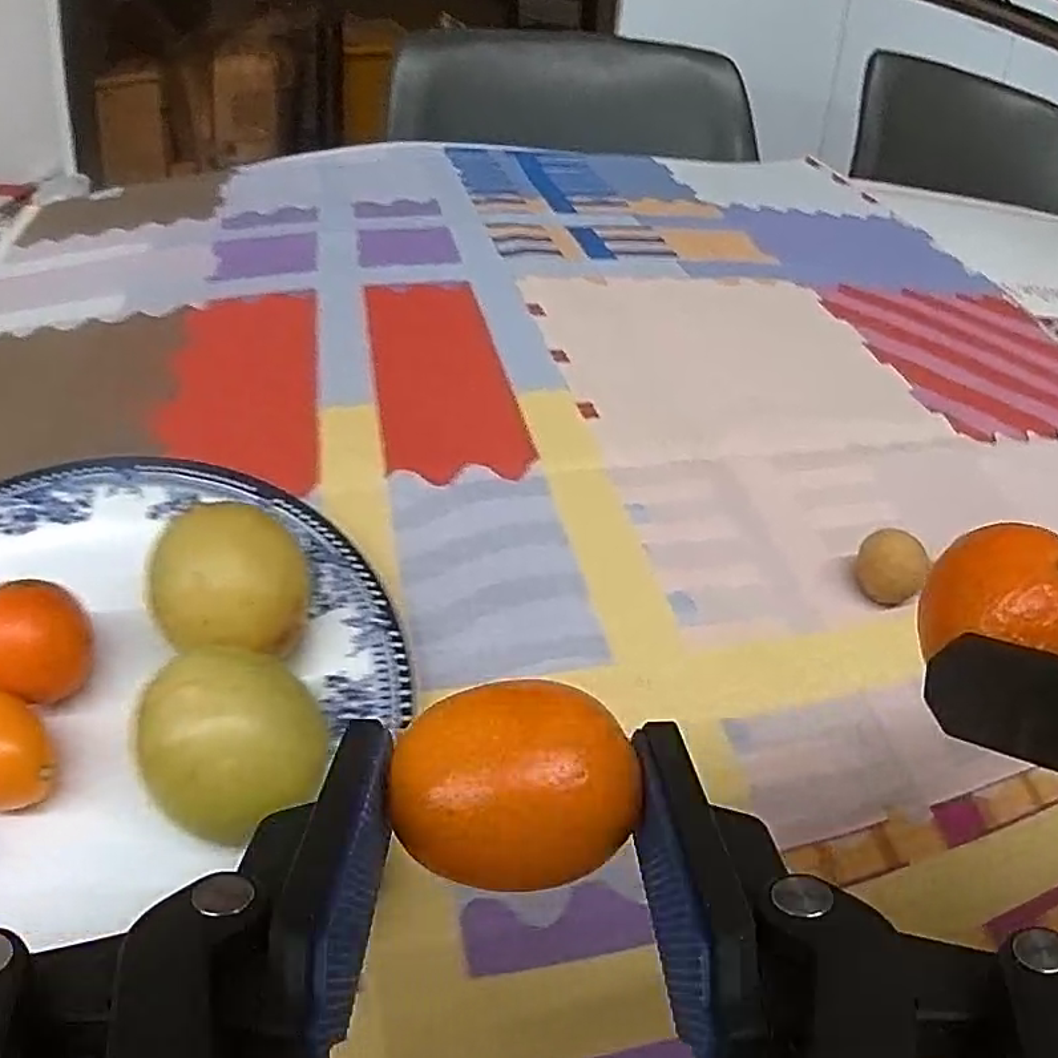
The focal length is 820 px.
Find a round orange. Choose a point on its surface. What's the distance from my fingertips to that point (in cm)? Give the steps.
Where the fingertips would meet: pixel (509, 750), depth ~ 13.1 cm
Round orange: pixel (516, 782), depth ~ 9.6 cm
Ahead = object depth - fingertip depth = 9.6 - 13.1 = -3.5 cm
Right of the fingertips ~ 0.1 cm
Down from the fingertips ~ -0.5 cm
Distance = sqrt(ahead**2 + right**2 + down**2) = sqrt((-3.5)**2 + 0.1**2 + (-0.5)**2) = 3.5 cm
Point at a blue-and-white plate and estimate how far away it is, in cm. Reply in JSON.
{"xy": [65, 872], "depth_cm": 17.6}
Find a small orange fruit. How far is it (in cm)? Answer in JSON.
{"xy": [28, 632], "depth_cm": 19.7}
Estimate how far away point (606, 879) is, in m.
0.196
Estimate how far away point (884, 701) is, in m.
0.242
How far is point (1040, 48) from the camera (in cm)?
109.5
